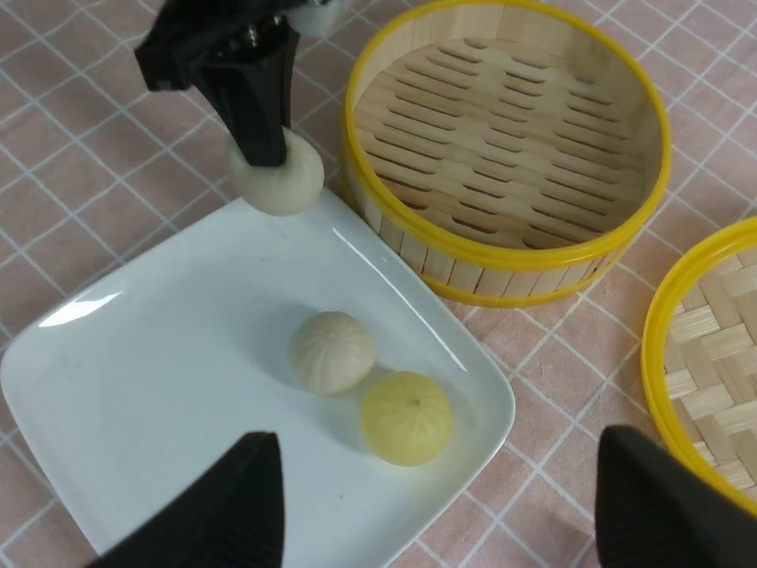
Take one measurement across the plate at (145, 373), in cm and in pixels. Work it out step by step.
Actual span ≈ 24.7 cm
Edges: (80, 525), (437, 298)
Span in pixels = √((437 − 80)² + (525 − 298)²) = 423 px
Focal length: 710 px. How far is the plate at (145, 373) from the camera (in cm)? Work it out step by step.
Depth = focal length × actual span / span in pixels = 710 × 24.7 / 423 = 41.5 cm
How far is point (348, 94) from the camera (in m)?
0.48
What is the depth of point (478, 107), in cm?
53.3
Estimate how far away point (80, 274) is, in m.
0.48
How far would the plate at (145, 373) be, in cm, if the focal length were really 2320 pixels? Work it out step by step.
Depth = focal length × actual span / span in pixels = 2320 × 24.7 / 423 = 135.5 cm
